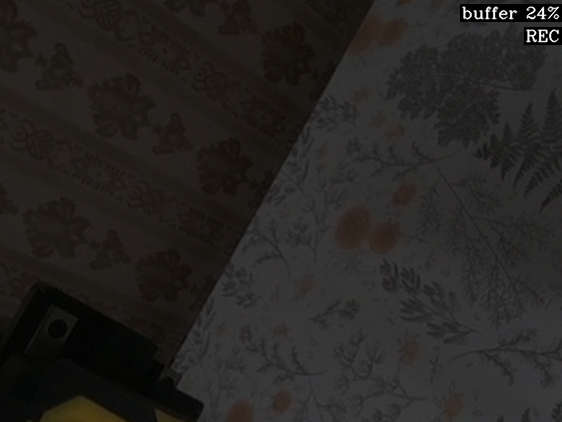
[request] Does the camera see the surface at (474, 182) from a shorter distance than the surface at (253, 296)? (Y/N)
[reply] Y
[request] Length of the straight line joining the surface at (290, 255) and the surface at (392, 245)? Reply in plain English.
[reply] It's about 12.1 centimeters.
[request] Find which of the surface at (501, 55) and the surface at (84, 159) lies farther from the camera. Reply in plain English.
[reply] I think the surface at (84, 159).
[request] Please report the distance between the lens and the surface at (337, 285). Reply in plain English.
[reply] The depth is 57.5 centimeters.
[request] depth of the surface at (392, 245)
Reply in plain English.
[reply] About 54.9 centimeters.
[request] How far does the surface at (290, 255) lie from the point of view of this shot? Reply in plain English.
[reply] I'd estimate 63.8 centimeters.
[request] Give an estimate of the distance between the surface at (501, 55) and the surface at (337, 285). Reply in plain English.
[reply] 22.5 centimeters or so.
